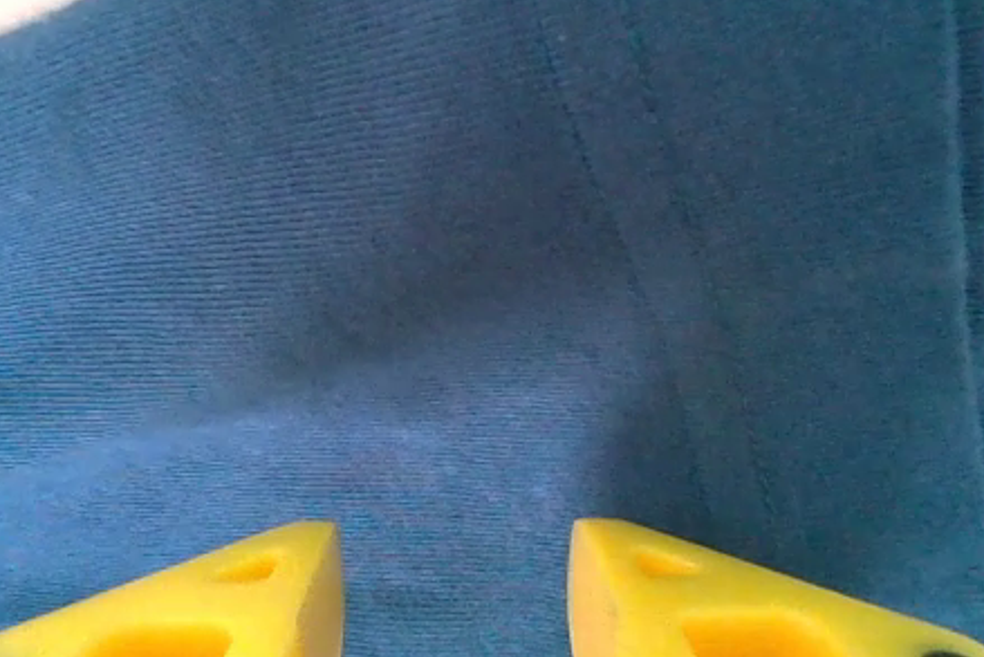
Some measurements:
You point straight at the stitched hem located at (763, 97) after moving 0.9 inches right and 2.1 inches up.
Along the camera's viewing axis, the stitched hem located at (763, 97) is 2.6 inches out.
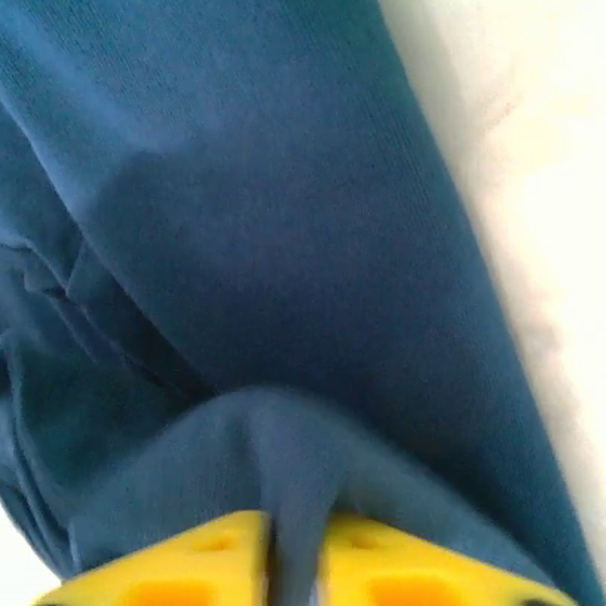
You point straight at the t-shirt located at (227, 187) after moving 0.5 inches left and 1.8 inches up.
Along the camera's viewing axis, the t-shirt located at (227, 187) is 4.6 inches out.
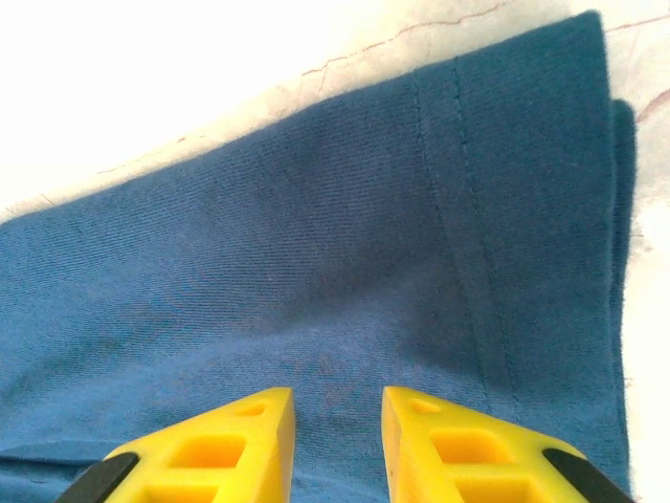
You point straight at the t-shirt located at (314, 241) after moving 0.2 inches left and 1.4 inches up.
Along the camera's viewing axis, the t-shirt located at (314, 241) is 3.4 inches out.
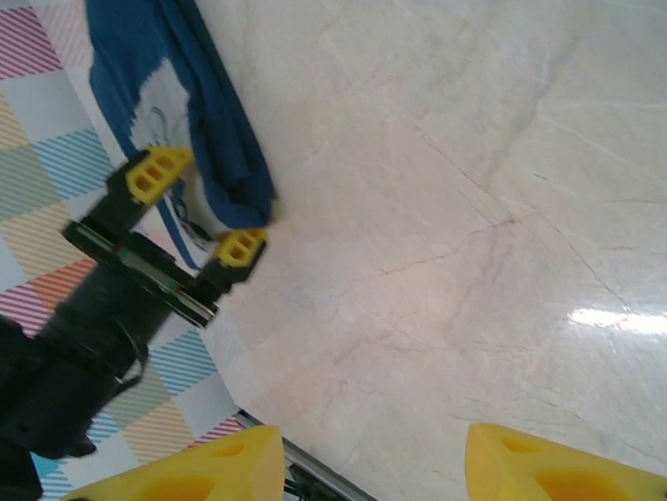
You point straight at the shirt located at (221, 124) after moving 3.8 inches left and 1.2 inches up.
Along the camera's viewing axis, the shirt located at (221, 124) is 11.6 inches out.
